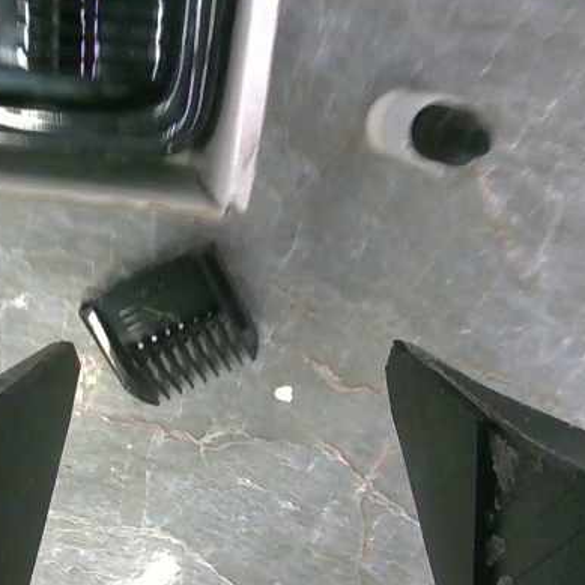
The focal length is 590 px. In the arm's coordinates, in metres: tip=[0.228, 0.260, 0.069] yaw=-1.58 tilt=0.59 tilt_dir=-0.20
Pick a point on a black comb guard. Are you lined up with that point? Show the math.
Black comb guard: at (173, 325)
Where the gripper would land: (214, 299)
Error right in the picture ≈ -0.014 m
Error up in the picture ≈ -0.008 m
Picture right, in the arm's axes = (cos(yaw), sin(yaw)) = (cos(-1.58), sin(-1.58)) = (-0.009, -1.000)
Picture up, in the arm's axes = (-sin(yaw), cos(yaw)) = (1.000, -0.009)
Move = error right × picture right + error up × picture up = -0.014 × (-0.009, -1.000) + (-0.008) × (1.000, -0.009) = (-0.008, 0.014) m
Target = tip + move = (0.228, 0.260) + (-0.008, 0.014) = (0.220, 0.274) m
Length of the move = √((-0.008)² + 0.014²) = 0.016 m
Lined up (within 0.02 m)? 0.016 < 0.02, so yes
